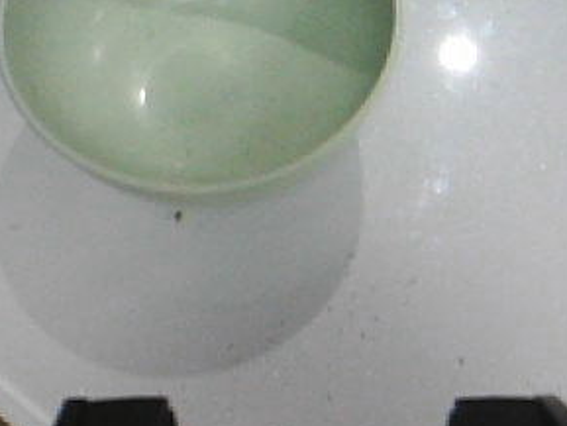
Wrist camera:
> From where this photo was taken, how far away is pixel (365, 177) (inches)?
14.2 inches
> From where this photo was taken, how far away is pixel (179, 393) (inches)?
13.1 inches
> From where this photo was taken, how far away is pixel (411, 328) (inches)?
13.3 inches
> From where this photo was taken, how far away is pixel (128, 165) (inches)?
13.7 inches
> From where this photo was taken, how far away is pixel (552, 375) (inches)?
13.0 inches
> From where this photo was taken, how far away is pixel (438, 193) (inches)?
14.1 inches
